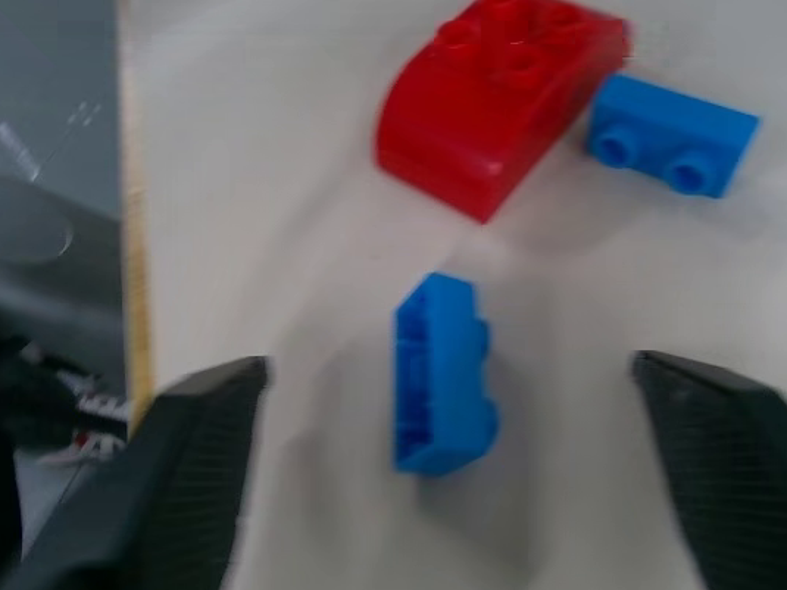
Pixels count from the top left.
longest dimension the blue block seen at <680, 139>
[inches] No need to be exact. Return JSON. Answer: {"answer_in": 1}
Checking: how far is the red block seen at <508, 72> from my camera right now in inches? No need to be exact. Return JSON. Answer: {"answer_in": 5}
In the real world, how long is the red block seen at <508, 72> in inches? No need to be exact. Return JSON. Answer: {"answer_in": 2}
